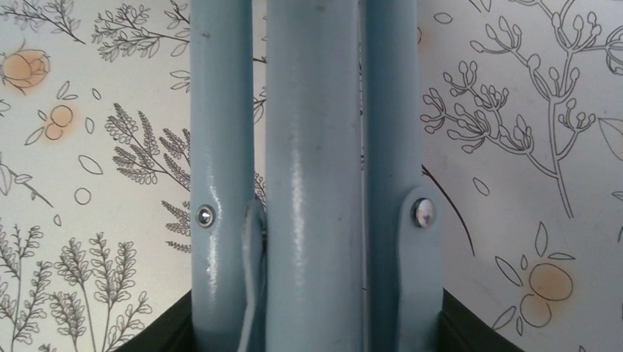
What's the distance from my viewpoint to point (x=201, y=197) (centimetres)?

Looks like 6.8 centimetres.

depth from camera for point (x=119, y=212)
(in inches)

I'd say 4.3 inches.

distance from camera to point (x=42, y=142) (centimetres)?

Depth: 11.5 centimetres.

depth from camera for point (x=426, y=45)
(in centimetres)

Maybe 11.1 centimetres.

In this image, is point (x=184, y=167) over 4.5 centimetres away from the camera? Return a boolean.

true

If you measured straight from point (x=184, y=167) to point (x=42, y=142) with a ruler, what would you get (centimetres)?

Roughly 5.6 centimetres in a straight line.

